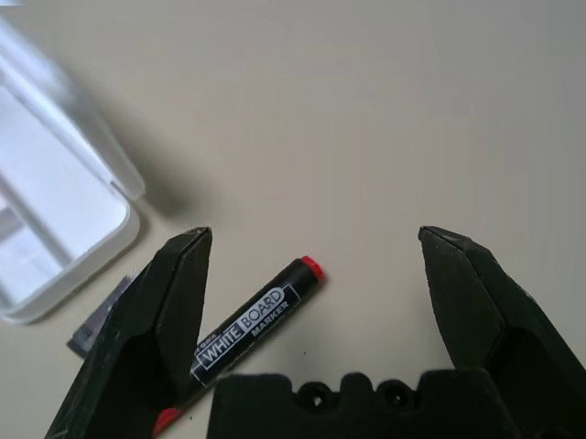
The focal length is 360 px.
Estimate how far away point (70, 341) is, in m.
0.17
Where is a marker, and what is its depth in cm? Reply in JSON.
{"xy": [236, 336], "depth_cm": 16.8}
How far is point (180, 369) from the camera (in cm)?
8.8
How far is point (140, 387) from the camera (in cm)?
7.6
